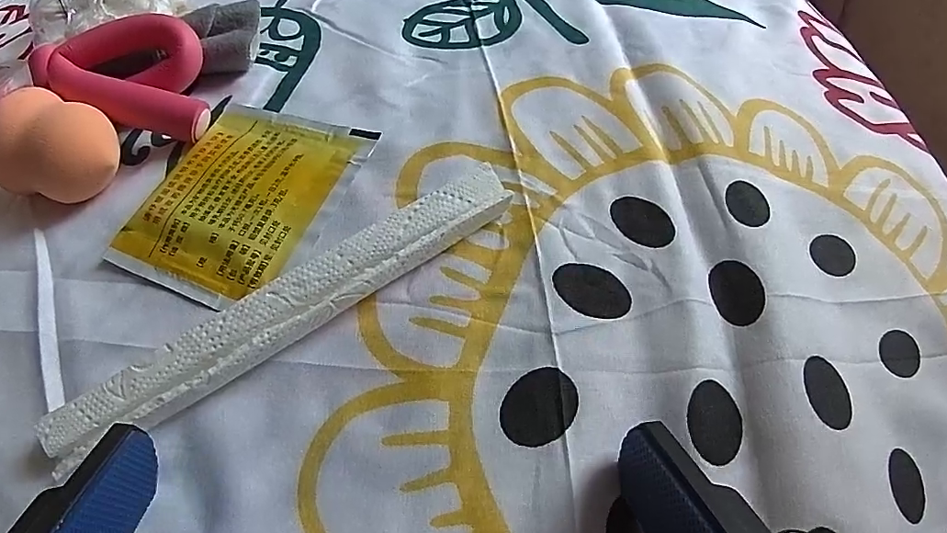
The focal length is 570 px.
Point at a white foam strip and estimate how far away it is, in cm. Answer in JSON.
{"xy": [287, 315], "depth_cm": 13.4}
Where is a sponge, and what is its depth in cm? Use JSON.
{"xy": [53, 150], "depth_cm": 15.4}
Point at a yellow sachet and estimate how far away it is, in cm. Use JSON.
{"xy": [242, 205], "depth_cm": 16.1}
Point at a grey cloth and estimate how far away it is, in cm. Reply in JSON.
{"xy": [232, 30], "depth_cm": 20.6}
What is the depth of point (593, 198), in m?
0.157
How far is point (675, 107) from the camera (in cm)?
18.0
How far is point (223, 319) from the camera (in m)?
0.132
